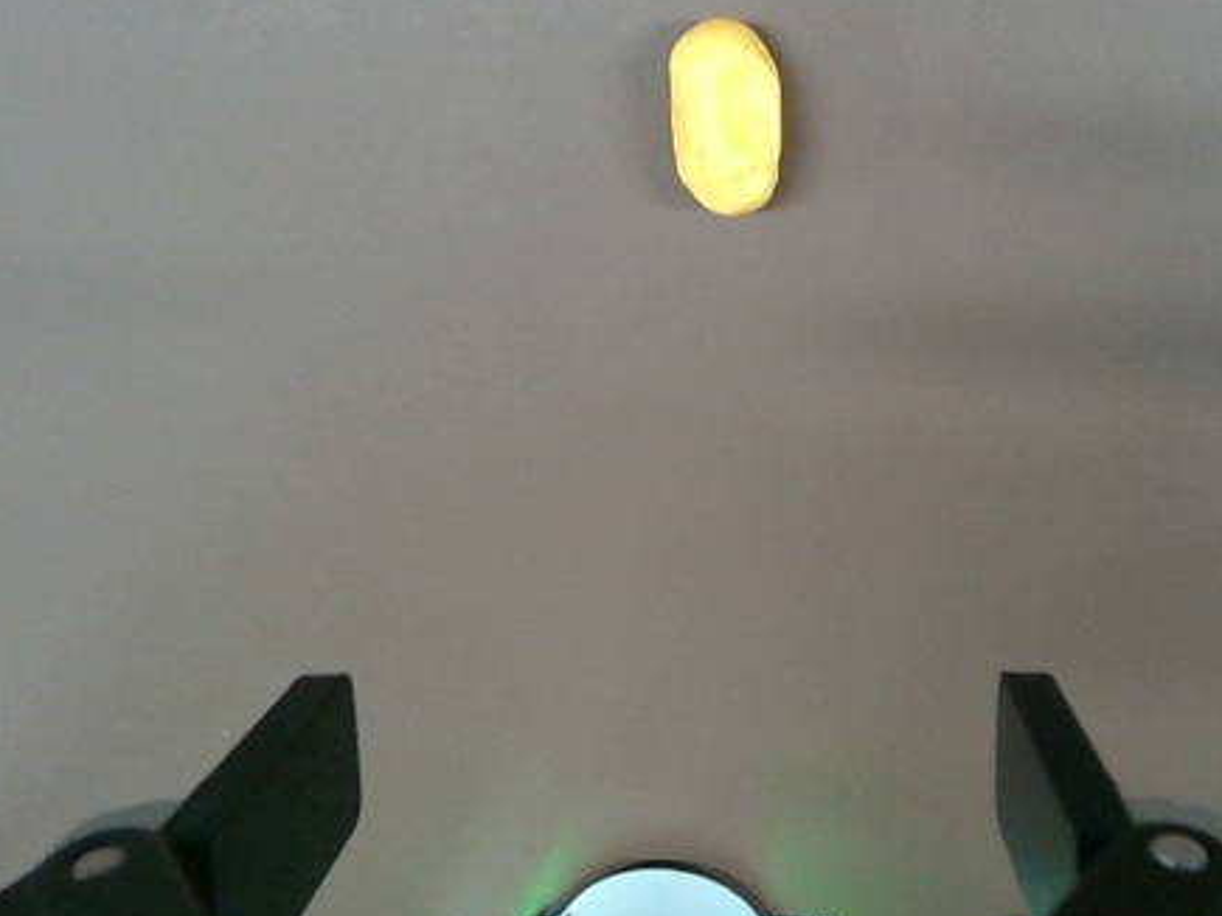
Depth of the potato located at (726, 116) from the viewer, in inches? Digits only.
20.2
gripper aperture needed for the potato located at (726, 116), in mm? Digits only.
52
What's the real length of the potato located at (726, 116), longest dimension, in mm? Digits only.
93
